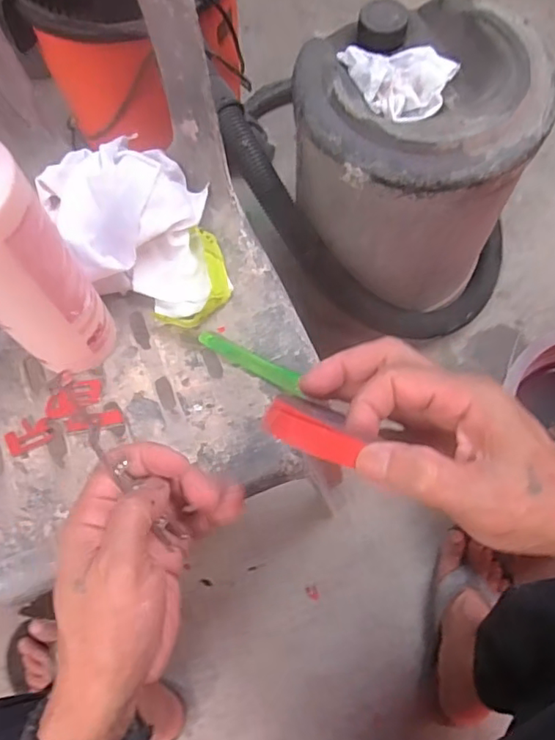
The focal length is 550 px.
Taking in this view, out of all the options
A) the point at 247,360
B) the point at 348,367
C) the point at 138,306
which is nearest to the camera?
the point at 348,367

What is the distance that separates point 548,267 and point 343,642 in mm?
696

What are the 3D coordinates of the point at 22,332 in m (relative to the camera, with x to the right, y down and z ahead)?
(-0.204, -0.030, 0.445)

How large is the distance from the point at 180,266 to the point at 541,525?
1.303 feet

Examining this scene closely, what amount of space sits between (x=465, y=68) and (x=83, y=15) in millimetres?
463

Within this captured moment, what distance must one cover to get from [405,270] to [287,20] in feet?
2.609

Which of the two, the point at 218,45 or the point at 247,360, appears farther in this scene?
the point at 218,45

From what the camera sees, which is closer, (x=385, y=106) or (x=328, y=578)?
(x=385, y=106)

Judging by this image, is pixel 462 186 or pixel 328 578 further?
pixel 328 578

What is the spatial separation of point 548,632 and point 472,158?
1.497 feet

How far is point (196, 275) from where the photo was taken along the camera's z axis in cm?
53.5

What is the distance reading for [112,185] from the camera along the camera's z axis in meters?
0.505

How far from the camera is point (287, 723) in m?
0.718

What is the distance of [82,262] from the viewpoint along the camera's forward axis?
494mm

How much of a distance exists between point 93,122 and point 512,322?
75.1 cm

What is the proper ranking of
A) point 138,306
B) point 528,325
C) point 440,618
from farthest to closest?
point 528,325, point 440,618, point 138,306

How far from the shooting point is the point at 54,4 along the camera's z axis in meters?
0.686

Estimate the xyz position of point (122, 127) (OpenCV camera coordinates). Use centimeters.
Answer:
(-22.2, -34.5, 80.7)

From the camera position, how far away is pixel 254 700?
73.0 cm

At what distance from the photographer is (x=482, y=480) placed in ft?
0.785

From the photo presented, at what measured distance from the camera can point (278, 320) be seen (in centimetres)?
50.0

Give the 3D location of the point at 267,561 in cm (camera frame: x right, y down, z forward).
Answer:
(-1.5, 28.1, 80.4)

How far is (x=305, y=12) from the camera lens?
48.84 inches
